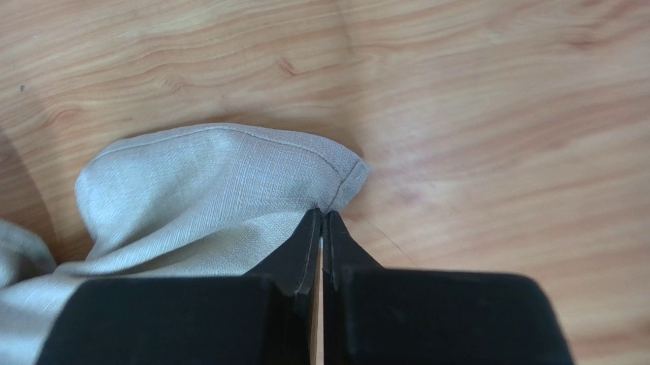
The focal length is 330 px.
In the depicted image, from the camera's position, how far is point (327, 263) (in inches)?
3.48

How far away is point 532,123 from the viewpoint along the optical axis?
0.147 meters

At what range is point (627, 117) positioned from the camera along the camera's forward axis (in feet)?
0.470

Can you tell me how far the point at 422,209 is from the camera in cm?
16.4

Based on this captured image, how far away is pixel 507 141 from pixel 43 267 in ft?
0.835

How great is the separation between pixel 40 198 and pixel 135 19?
112mm

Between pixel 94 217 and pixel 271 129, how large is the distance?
0.104 metres

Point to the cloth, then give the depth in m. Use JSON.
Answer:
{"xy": [206, 190], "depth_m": 0.159}

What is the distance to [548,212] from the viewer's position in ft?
0.525

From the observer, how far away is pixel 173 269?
0.168 meters

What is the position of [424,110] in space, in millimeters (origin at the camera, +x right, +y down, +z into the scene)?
(47, -32, 148)

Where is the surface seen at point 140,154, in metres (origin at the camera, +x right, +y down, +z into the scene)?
(-0.087, -0.013, 0.158)

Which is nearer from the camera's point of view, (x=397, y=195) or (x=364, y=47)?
(x=364, y=47)

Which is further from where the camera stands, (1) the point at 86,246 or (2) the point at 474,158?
(1) the point at 86,246

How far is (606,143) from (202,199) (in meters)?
0.190

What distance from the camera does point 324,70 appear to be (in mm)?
145

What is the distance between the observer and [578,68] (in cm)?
13.8

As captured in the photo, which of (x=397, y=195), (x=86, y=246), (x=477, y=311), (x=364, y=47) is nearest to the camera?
(x=477, y=311)
